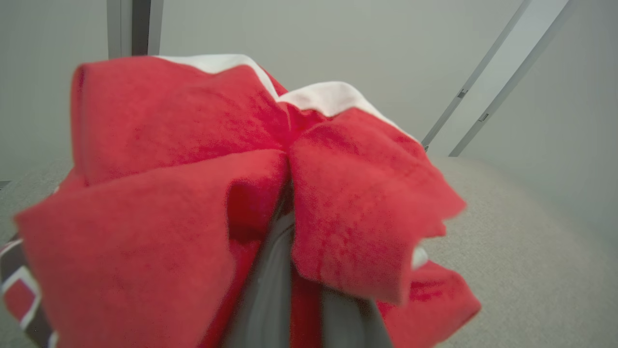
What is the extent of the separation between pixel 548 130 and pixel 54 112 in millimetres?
1211

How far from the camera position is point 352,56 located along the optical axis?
1.988 ft

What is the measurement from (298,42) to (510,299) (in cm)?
55.0

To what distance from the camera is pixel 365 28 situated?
56.9 cm

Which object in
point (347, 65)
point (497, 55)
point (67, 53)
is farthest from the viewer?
point (497, 55)

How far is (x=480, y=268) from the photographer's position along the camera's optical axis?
9.30 inches

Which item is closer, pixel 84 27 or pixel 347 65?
pixel 84 27

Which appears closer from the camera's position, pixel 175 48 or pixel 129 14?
pixel 129 14

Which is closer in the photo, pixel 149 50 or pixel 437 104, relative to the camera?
pixel 149 50

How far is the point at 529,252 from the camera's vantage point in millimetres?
298

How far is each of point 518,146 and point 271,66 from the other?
82.7cm

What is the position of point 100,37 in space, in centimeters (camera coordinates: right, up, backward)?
(-32.4, 21.1, -35.4)

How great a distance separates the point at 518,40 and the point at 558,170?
17.61 inches

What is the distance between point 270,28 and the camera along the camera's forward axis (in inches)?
18.44

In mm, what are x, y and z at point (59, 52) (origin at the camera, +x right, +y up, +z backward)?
(-379, 183, -338)

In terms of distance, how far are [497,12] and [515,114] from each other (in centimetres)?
34.6

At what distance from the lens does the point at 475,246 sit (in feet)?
0.870

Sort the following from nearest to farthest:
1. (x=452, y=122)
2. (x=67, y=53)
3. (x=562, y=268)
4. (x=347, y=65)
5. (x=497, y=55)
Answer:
(x=562, y=268)
(x=67, y=53)
(x=347, y=65)
(x=497, y=55)
(x=452, y=122)

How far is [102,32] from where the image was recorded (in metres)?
0.352

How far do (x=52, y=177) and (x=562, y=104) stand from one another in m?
1.104

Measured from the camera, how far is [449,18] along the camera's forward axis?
2.200 feet

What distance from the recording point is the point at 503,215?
1.174 feet

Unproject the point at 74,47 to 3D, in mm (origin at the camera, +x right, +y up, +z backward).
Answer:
(-359, 192, -345)
